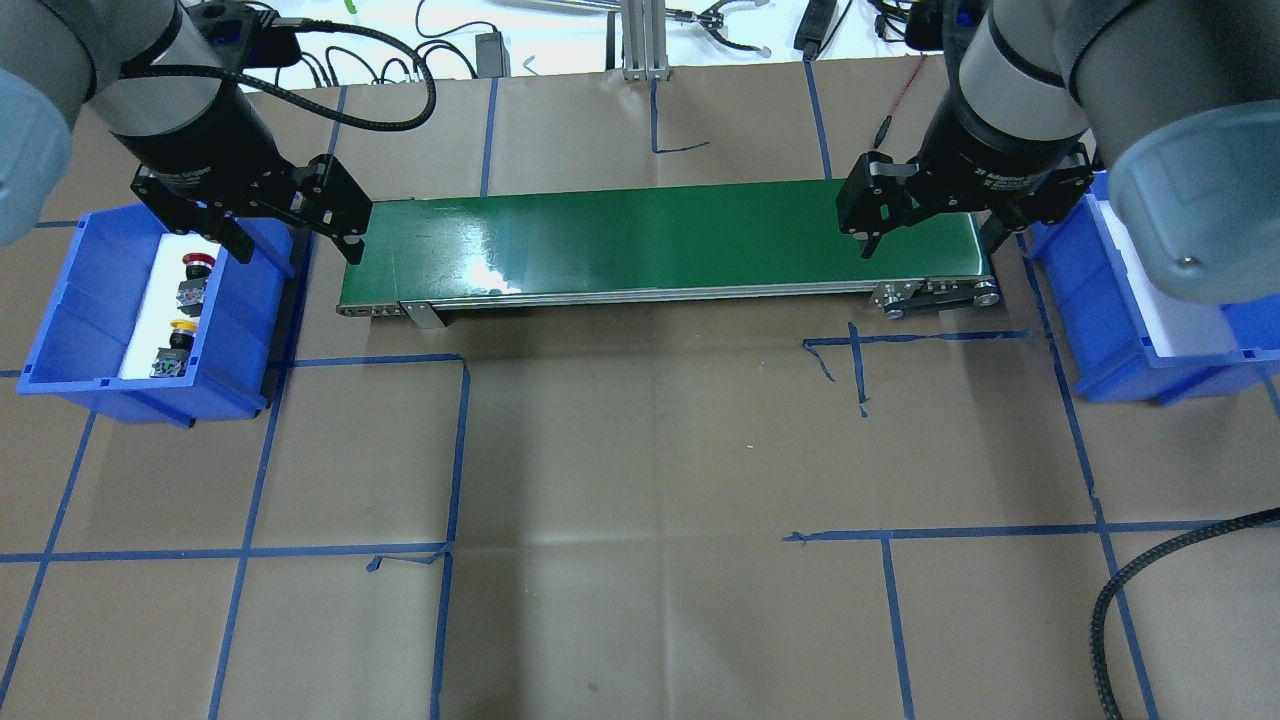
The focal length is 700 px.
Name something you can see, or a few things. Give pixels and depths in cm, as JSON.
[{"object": "aluminium frame post", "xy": [643, 22], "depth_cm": 97.4}, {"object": "black power adapter", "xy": [493, 61], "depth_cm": 120.0}, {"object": "red mushroom push button", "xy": [198, 266], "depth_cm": 89.9}]
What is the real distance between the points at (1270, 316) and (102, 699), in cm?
134.3
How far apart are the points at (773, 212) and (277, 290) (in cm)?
65.3
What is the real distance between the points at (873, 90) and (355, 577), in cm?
96.3
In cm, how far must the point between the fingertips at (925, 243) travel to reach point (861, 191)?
11.1
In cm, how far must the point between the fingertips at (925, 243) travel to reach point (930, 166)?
12.3
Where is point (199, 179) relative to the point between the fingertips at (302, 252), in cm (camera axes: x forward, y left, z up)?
-13.8, -0.4, 2.4
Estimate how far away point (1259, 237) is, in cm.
21.5
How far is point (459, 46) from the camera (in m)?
1.192
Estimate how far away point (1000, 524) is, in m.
0.774
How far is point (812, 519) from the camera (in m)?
0.788
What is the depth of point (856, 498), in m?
0.797
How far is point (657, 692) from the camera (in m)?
0.721
